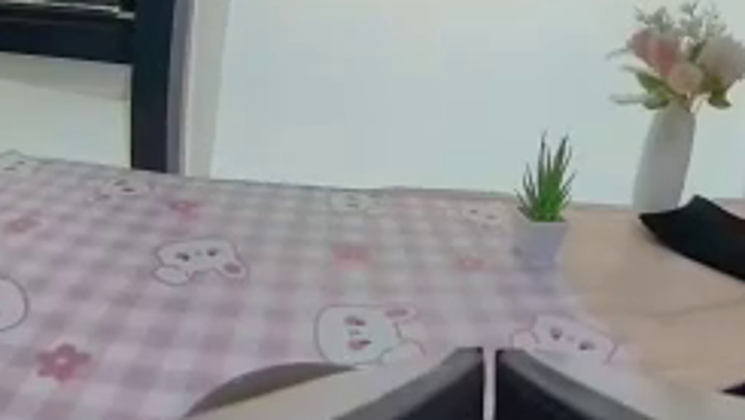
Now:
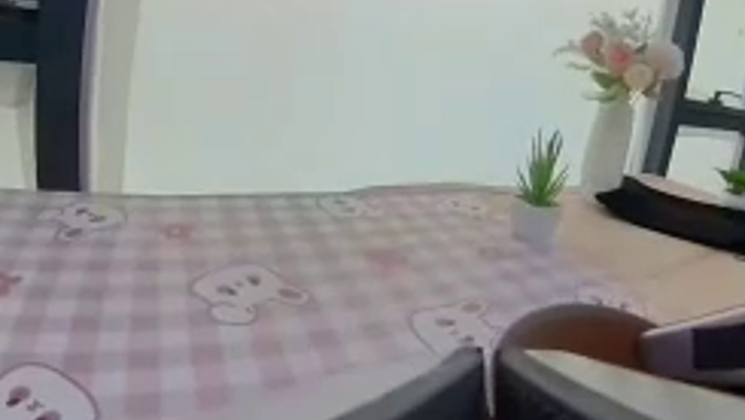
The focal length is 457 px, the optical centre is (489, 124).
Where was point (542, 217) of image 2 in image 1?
[544, 232]
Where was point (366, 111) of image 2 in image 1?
[439, 116]
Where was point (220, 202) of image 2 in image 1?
[238, 187]
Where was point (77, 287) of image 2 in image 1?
[75, 235]
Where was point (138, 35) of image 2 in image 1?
[226, 41]
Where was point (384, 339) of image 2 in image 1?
[283, 323]
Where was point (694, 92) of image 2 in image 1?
out of view
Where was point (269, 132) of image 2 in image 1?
[343, 133]
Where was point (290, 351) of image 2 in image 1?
[193, 313]
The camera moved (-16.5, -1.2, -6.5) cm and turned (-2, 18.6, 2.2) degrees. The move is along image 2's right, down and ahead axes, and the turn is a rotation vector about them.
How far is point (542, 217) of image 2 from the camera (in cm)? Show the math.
Same point in image 1: (544, 232)
Lens distortion: small
With the camera's turn undone = (544, 232) rotated by (2, -18.6, -2.2) degrees = (398, 217)
Disparity in x = 398 − 542 = -144 px
Pixels from centre = 398 − 489 = -91 px
Depth = (focal length × move right − pixels from centre × move ahead) ÷ disparity = (457 × (-16.5) − (-91) × (-6.5)) ÷ (-144) = (-7540.5 − 591.5) ÷ (-144) = -8132 ÷ (-144) = 56.5 cm
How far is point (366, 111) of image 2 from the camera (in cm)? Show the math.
Same point in image 1: (439, 116)
Lens distortion: small
With the camera's turn undone = (439, 116) rotated by (2, -18.6, -2.2) degrees = (277, 104)
Disparity in x = 277 − 366 = -89 px
Pixels from centre = 277 − 489 = -212 px
Depth = (focal length × move right − pixels from centre × move ahead) ÷ disparity = (457 × (-16.5) − (-212) × (-6.5)) ÷ (-89) = (-7540.5 − 1378) ÷ (-89) = -8918.5 ÷ (-89) = 100.2 cm
